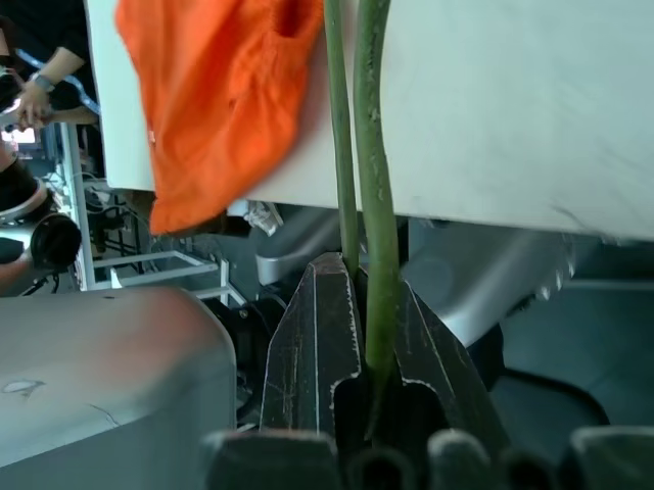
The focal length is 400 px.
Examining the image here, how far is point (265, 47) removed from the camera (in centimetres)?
24.1

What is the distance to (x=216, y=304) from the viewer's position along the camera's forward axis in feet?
1.01

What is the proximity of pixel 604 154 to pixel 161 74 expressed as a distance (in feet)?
1.17

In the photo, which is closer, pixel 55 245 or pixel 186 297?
pixel 186 297

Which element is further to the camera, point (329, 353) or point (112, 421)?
point (112, 421)

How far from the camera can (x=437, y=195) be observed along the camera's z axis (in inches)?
7.21

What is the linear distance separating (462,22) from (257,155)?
15.2 centimetres

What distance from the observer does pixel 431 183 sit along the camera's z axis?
0.603 ft

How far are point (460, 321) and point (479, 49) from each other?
223 millimetres

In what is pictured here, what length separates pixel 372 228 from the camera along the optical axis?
61mm

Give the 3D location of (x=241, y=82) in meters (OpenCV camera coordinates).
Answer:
(-0.056, -0.108, 0.271)

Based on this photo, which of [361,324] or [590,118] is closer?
[361,324]

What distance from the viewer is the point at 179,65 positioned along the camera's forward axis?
0.33 meters

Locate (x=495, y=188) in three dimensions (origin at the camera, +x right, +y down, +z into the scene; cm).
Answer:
(6.9, -2.1, 16.3)

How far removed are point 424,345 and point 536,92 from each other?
121mm

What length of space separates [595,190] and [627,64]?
0.129 ft

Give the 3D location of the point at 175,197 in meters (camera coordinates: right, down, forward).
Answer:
(-0.141, -0.041, 0.380)

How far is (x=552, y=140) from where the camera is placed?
0.14 meters

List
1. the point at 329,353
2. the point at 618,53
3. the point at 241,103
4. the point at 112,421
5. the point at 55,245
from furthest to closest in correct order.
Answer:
the point at 55,245, the point at 241,103, the point at 112,421, the point at 618,53, the point at 329,353

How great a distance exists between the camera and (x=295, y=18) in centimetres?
22.5

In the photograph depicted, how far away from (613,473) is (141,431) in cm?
18.6

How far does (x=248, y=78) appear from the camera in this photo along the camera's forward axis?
262mm

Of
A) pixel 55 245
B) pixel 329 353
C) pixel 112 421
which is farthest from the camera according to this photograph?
pixel 55 245
